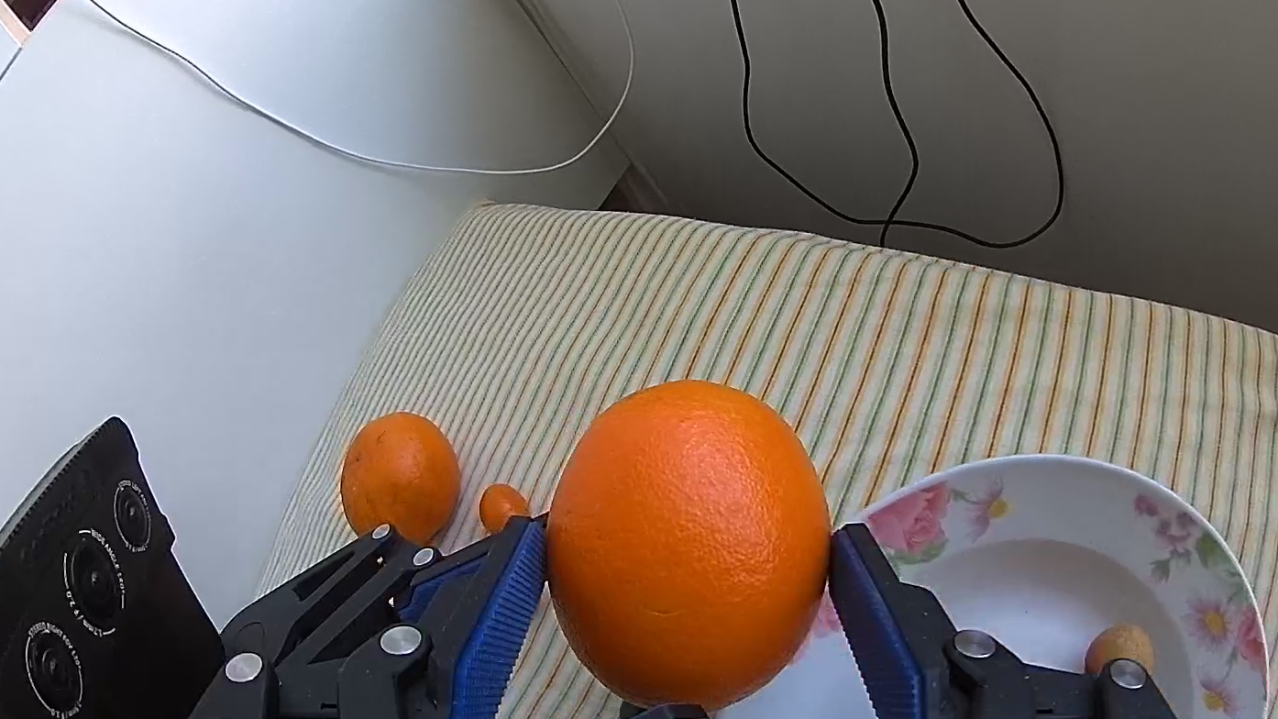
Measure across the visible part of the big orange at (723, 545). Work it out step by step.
Real size ≈ 5.6 cm
Opposite edges: (547, 536), (827, 551)
Apparent size = sqrt((827 - 547)^2 + (551 - 536)^2) = 280 px
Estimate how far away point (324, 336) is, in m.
0.360
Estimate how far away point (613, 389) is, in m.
0.262
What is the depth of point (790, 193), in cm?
44.5
